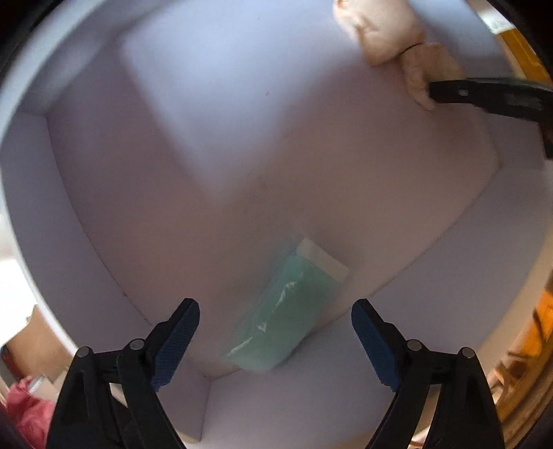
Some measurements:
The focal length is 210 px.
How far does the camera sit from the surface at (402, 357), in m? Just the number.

0.06

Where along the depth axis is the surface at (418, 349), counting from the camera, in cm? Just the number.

6

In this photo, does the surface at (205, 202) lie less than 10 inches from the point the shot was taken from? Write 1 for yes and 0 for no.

1

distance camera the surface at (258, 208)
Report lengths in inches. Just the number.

6

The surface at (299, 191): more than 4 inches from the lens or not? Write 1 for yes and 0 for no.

1

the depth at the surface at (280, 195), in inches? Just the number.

5

